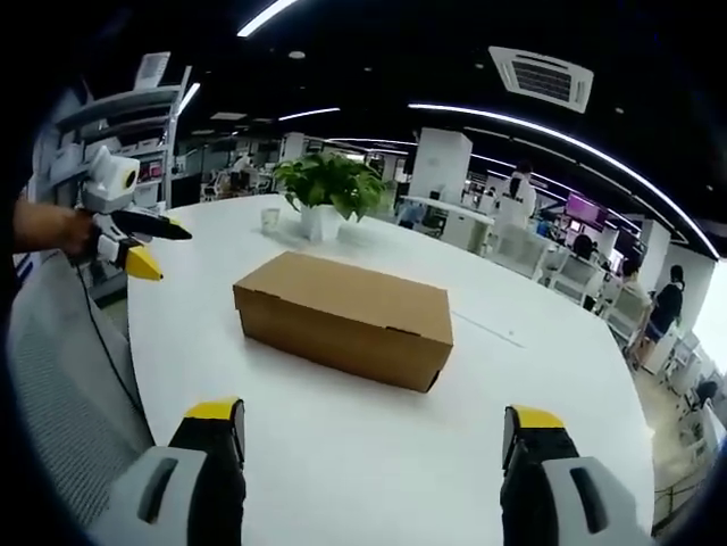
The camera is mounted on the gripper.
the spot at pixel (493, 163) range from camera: 5.150 m.
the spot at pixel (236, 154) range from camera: 4.939 m.
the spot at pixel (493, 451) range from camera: 0.223 m.
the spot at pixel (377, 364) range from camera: 0.294 m.
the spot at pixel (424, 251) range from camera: 0.887 m.
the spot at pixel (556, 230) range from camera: 4.191 m.
